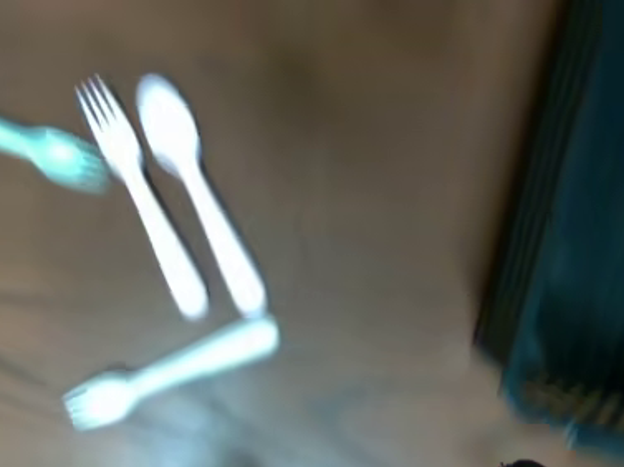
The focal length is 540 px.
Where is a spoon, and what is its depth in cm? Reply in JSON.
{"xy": [201, 189], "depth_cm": 36.2}
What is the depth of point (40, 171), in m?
0.370
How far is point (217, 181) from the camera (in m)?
0.363
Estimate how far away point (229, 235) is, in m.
0.363
